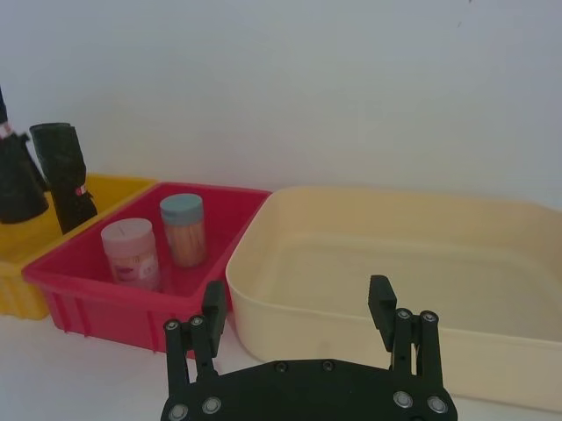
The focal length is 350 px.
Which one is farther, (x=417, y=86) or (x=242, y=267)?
(x=417, y=86)

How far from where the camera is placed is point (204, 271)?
42.7cm

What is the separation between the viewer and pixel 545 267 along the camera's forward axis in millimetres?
421

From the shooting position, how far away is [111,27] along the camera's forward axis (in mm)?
503

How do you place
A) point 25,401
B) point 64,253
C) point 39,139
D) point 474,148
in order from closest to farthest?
point 25,401 → point 64,253 → point 39,139 → point 474,148

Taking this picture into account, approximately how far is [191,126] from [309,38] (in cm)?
21.7

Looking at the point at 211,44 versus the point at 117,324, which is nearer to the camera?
the point at 117,324

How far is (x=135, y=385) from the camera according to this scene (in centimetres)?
28.5

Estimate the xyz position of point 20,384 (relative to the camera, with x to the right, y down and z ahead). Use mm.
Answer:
(-217, 146, 286)

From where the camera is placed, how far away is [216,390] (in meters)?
0.11

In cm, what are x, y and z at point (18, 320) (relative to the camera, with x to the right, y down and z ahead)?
(-27.0, 11.4, 35.2)

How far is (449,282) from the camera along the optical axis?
0.41m

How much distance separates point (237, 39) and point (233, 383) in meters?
0.47

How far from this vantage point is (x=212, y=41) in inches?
18.86

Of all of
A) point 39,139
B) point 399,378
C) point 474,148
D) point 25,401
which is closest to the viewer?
point 399,378

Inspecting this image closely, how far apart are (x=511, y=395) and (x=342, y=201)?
0.28 metres

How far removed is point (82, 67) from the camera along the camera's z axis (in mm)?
538

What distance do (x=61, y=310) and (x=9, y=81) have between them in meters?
0.48

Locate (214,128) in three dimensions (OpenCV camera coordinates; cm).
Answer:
(-10.2, -12.4, 52.9)

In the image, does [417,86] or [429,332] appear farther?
[417,86]

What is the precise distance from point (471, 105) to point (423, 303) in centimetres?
26.1

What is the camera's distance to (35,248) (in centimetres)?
47.6

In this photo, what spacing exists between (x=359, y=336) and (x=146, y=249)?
8.87 inches
